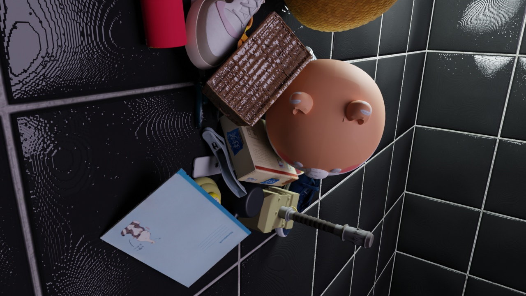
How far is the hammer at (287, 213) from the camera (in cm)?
96.1
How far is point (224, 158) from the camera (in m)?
0.843
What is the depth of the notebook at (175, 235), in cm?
72.5
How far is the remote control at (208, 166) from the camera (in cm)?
85.6
